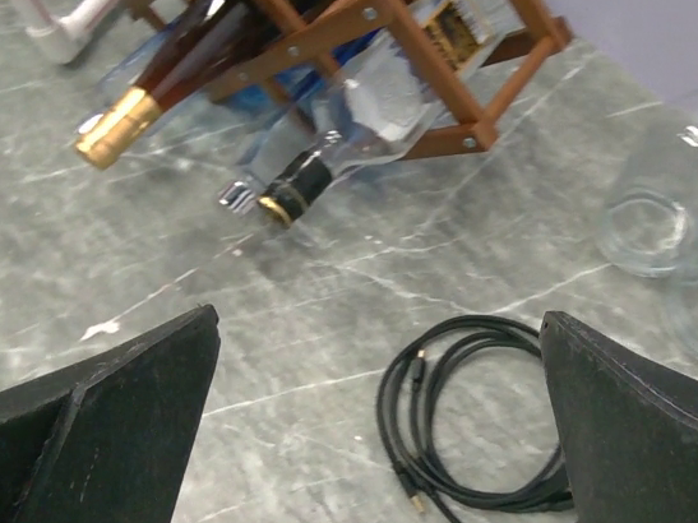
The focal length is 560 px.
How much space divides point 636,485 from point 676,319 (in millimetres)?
434

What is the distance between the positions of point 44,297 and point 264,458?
257 millimetres

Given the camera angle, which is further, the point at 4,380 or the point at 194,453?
the point at 4,380

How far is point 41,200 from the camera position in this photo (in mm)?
574

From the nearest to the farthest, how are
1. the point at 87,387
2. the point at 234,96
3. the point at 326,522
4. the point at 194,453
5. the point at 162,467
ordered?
the point at 87,387 < the point at 162,467 < the point at 326,522 < the point at 194,453 < the point at 234,96

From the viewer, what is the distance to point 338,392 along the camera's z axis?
1.506ft

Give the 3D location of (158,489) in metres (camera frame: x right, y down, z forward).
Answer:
(-0.039, 0.047, 0.118)

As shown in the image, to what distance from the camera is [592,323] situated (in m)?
0.46

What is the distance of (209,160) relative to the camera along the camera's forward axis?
0.58 metres

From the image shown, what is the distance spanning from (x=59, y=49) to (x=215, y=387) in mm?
422

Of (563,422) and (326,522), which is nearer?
(563,422)

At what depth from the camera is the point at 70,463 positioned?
0.289 feet

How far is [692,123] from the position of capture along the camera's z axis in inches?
14.32

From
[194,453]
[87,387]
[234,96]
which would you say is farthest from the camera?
[234,96]

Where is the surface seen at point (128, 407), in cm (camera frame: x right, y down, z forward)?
(-4.0, 2.7, 10.5)

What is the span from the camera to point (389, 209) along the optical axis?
0.53m

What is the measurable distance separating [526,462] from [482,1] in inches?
14.09

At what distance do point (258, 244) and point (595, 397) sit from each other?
445 mm

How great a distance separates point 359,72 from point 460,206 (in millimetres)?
199

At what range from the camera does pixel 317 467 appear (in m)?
0.43

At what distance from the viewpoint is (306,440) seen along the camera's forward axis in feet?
1.46

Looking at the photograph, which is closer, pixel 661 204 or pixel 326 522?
pixel 326 522

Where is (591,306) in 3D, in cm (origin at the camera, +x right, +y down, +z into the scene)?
(21.2, 4.0, 46.7)
